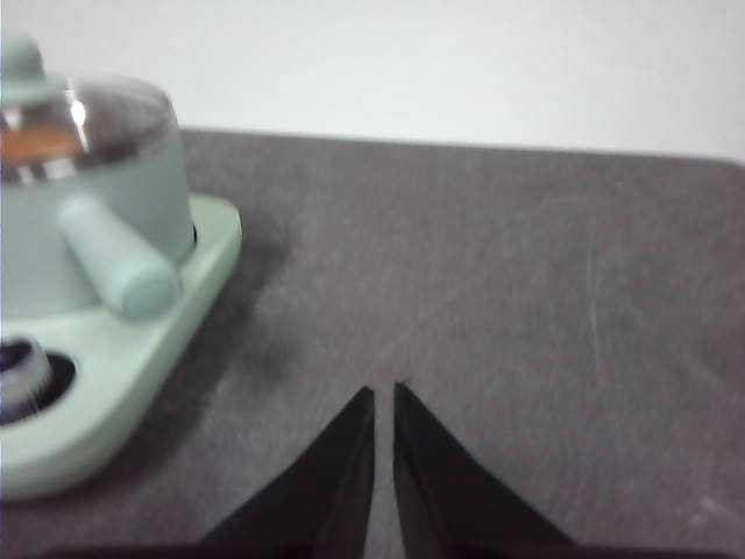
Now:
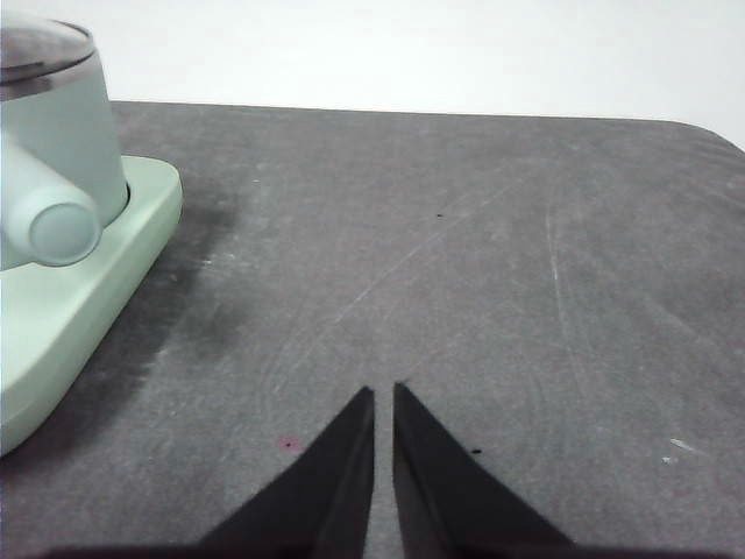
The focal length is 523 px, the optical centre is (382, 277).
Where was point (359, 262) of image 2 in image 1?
[402, 301]
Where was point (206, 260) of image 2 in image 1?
[261, 294]
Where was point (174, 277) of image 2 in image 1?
[231, 310]
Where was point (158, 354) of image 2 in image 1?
[218, 387]
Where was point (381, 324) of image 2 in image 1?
[422, 366]
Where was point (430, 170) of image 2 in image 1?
[472, 207]
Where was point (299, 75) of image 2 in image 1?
[350, 107]
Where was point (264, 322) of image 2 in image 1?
[313, 359]
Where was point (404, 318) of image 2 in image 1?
[444, 361]
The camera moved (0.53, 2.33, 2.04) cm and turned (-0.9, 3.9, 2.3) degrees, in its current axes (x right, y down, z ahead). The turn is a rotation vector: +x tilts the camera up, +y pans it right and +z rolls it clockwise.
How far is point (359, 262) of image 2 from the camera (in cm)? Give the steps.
Match in image 1: (402, 301)
Lens distortion: small
Without the rotation = (402, 301) rotated by (0.9, -3.9, -2.3) degrees = (367, 293)
Parallax in y = 293 - 262 = 31 px
Pixels from centre = 293 - 277 = 16 px
Depth = (focal length * move down - pixels from centre * move ahead) / parallax = (523 * 2.33 - 16 * 2.04) / 31 = (1218.59 - 32.64) / 31 = 1185.95 / 31 = 38.3 cm
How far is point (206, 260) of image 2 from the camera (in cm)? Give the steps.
Match in image 1: (261, 294)
Lens distortion: small
Without the rotation = (261, 294) rotated by (0.9, -3.9, -2.3) degrees = (224, 292)
Parallax in y = 292 - 260 = 32 px
Pixels from centre = 292 - 277 = 15 px
Depth = (focal length * move down - pixels from centre * move ahead) / parallax = (523 * 2.33 - 15 * 2.04) / 32 = (1218.59 - 30.6) / 32 = 1187.99 / 32 = 37.1 cm
